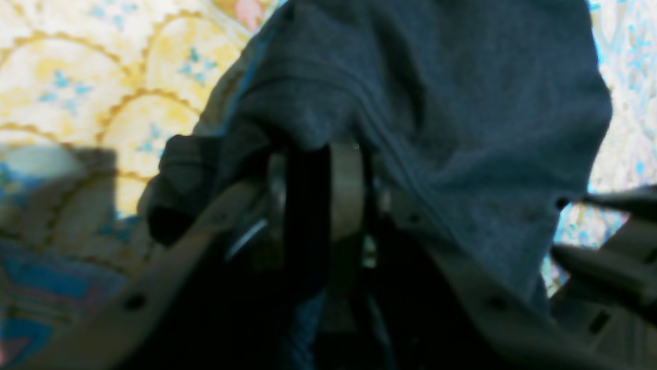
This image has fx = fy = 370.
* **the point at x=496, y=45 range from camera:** 6.3 inches.
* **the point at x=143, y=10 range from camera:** 4.3 inches.
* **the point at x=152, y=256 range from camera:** 4.5 inches.
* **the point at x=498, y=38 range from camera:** 6.3 inches.
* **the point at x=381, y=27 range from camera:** 5.2 inches.
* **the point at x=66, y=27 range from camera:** 3.9 inches.
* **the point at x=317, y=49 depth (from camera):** 4.6 inches.
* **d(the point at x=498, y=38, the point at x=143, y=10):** 5.5 inches.
